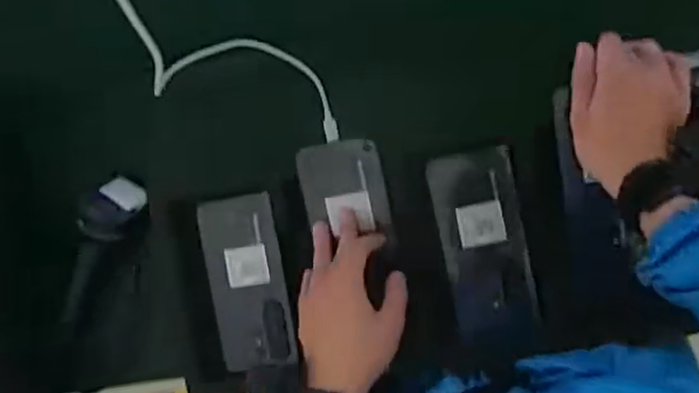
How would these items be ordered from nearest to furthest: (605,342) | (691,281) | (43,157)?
(691,281), (605,342), (43,157)

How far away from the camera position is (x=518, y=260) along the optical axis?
0.63 metres

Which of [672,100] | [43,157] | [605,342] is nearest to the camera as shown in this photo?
[672,100]

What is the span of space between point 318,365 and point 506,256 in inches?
8.29

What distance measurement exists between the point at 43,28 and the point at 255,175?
299mm

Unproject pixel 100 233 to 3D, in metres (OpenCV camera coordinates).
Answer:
(-0.267, 0.040, 0.748)

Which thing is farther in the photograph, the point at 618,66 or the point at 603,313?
the point at 603,313

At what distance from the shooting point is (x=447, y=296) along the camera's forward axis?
64.3 cm

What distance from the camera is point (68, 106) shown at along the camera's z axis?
78.6 centimetres

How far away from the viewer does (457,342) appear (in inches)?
25.03

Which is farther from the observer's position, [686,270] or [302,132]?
[302,132]

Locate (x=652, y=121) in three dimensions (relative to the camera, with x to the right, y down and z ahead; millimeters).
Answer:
(232, -57, 532)

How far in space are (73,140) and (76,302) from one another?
0.603 feet

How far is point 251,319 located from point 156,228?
129mm

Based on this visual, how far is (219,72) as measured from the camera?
63.7 cm

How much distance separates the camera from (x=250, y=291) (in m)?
0.67

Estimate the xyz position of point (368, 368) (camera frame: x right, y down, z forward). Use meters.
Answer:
(0.015, 0.131, 0.528)

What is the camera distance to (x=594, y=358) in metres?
0.59

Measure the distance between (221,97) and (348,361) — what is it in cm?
27.4

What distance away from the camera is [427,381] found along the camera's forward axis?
2.083 feet

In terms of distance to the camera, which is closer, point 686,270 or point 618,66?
point 686,270

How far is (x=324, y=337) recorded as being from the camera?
53.8 centimetres

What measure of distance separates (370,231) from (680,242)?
0.862ft
